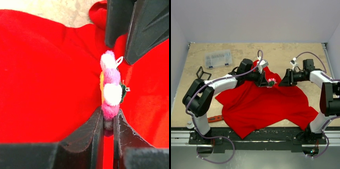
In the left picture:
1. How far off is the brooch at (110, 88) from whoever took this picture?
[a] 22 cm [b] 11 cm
[b] 11 cm
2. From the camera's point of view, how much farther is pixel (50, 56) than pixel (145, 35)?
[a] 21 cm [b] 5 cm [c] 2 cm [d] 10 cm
[d] 10 cm
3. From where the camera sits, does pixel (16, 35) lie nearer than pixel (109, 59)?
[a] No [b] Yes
[a] No
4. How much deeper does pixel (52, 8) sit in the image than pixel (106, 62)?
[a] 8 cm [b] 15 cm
[b] 15 cm
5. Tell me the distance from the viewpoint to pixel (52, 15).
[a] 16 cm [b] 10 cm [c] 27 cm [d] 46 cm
[c] 27 cm
